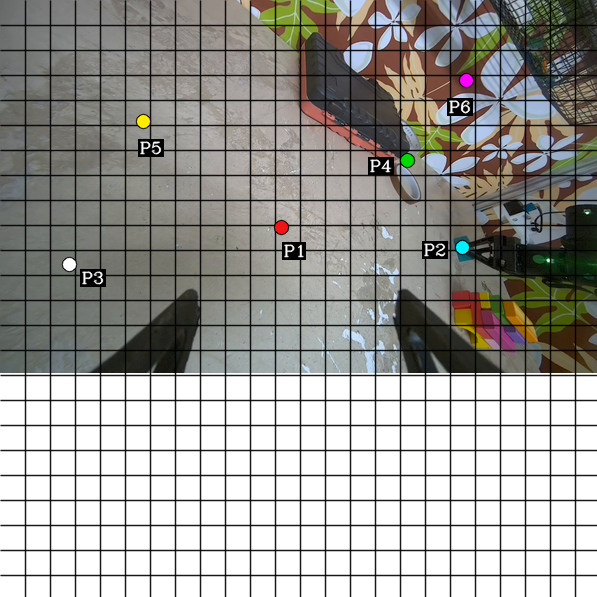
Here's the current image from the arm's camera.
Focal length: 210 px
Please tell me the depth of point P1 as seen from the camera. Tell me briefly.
About 0.251 metres from the camera.
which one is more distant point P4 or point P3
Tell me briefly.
It's point P4.
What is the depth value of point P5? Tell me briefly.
About 0.210 metres from the camera.
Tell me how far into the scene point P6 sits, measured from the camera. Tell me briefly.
I'd estimate 0.507 metres.
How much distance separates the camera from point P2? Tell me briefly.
I'd estimate 0.499 metres.
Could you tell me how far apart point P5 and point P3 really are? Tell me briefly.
Roughly 0.129 metres in a straight line.
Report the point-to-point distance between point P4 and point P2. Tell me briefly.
Somewhere around 0.236 metres.
